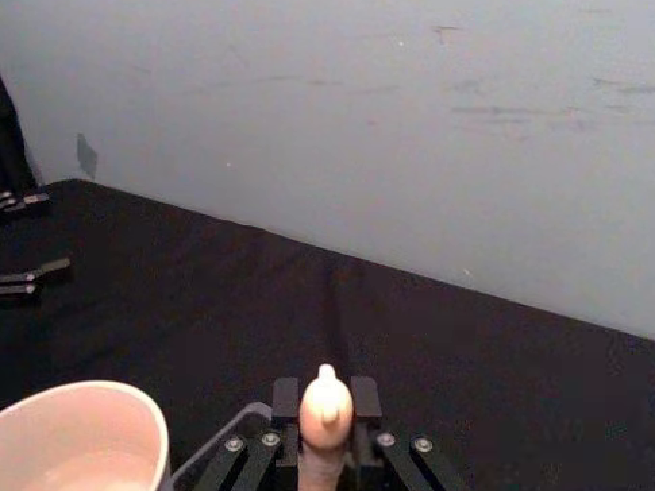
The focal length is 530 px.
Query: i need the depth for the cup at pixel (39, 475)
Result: Somewhere near 12.4 inches.
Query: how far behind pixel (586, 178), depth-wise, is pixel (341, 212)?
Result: Depth difference is 6.3 inches.
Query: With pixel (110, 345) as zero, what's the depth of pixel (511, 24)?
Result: I'd say -4.5 inches.
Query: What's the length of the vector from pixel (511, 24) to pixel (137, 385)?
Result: My estimate is 15.0 inches.
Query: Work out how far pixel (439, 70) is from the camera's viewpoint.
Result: 15.7 inches.
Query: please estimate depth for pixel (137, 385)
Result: Pixel (137, 385) sits about 16.5 inches away.
